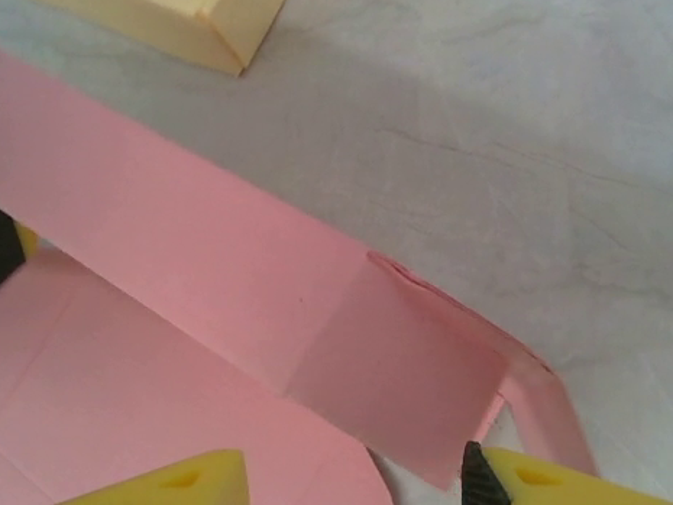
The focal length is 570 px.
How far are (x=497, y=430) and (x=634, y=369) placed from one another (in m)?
0.054

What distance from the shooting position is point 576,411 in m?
0.202

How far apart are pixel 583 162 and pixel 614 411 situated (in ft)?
0.310

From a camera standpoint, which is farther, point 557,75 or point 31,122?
point 557,75

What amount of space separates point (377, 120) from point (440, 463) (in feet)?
0.519

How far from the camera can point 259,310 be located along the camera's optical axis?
0.135 m

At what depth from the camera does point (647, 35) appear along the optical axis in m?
0.222

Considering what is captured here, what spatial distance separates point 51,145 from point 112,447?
0.144m

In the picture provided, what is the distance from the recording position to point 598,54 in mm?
226

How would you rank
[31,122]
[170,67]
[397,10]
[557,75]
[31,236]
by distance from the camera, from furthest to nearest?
[170,67], [397,10], [557,75], [31,236], [31,122]

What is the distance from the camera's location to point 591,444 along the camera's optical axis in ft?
0.659

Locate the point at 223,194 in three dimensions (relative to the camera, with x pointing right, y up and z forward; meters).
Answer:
(-0.028, 0.015, 0.144)

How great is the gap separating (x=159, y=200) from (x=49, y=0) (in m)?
0.217

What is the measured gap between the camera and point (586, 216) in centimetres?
21.6

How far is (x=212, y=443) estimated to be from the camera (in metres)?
0.236

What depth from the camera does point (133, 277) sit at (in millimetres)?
144

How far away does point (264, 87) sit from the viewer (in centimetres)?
26.3

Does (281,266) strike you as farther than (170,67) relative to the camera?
No

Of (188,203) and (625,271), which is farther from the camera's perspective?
(625,271)

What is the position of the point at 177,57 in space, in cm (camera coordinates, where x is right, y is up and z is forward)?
(-7.7, 9.5, 27.9)

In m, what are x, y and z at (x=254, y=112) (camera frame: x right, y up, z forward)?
(-0.038, 0.064, 0.262)

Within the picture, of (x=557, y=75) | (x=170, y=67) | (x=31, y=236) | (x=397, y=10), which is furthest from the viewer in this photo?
(x=170, y=67)

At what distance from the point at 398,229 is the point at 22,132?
137 mm
